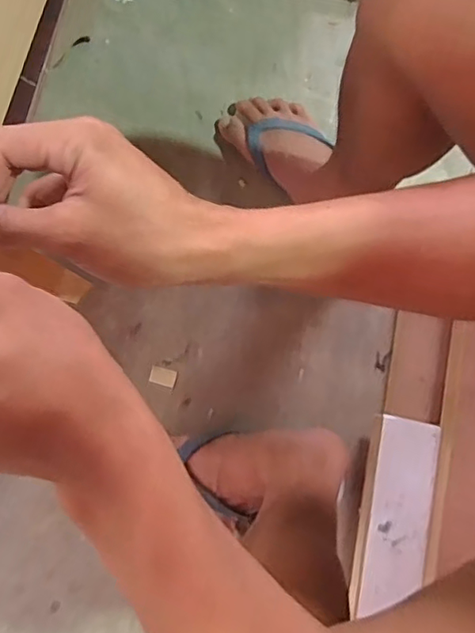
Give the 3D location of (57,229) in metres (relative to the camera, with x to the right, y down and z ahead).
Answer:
(-0.088, -0.043, 0.250)

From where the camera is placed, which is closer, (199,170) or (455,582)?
(455,582)

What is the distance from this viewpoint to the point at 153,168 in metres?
0.27

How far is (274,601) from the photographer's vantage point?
9.62 inches

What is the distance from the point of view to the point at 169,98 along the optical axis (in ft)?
2.44

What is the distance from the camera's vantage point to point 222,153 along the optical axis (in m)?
0.74

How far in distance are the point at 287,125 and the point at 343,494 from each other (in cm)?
46.3

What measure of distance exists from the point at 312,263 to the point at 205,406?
1.598 feet

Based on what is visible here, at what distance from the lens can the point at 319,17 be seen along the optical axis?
77.0 centimetres

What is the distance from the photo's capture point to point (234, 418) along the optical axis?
2.481 ft

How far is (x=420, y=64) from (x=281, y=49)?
52.4cm

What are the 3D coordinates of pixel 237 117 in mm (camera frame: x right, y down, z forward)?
(-2, -287, 743)

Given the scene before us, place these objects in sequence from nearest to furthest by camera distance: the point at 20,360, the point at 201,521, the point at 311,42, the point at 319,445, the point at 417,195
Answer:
the point at 20,360
the point at 201,521
the point at 417,195
the point at 319,445
the point at 311,42

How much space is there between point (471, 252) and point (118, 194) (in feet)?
0.58

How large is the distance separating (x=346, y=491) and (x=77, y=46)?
686 mm

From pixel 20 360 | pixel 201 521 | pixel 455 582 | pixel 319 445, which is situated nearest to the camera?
pixel 20 360

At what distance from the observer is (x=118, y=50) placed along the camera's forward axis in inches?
28.22

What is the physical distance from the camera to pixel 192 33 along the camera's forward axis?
2.443ft

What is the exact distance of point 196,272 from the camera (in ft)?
0.91

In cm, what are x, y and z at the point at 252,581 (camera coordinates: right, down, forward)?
(0.1, 9.9, 24.2)

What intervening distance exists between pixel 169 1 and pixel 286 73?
0.682 ft

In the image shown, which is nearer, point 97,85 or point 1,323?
point 1,323

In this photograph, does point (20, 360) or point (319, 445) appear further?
point (319, 445)
